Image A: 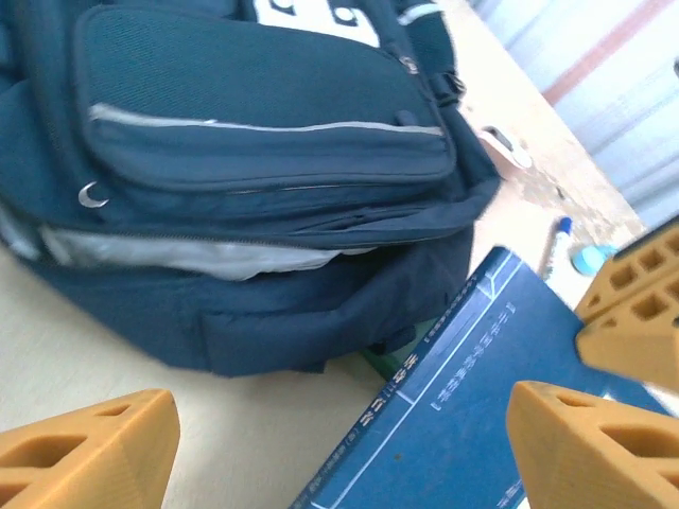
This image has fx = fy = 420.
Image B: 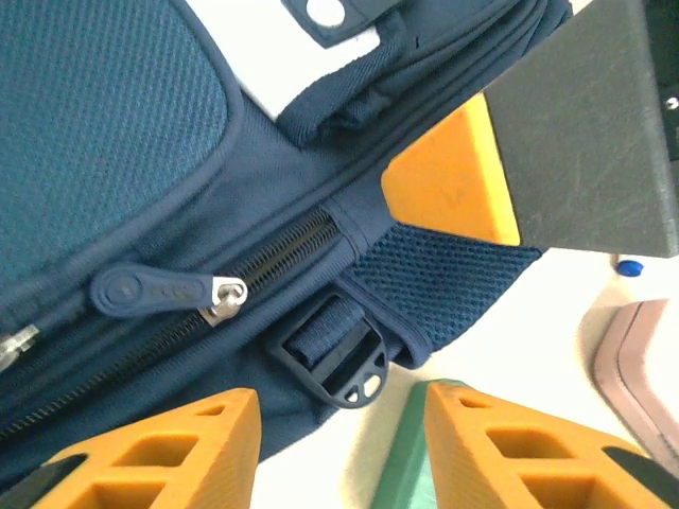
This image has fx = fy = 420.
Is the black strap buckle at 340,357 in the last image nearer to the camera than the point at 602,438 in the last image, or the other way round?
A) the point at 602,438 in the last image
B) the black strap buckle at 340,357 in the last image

A

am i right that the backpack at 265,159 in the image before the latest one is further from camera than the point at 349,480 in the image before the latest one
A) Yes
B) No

A

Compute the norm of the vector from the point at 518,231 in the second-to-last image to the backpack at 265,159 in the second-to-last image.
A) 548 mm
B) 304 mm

B

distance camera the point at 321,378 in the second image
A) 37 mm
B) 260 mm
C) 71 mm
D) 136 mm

D

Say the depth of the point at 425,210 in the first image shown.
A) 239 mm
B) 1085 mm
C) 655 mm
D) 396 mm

A

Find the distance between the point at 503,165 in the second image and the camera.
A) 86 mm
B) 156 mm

A

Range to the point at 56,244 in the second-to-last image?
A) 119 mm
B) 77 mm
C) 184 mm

C

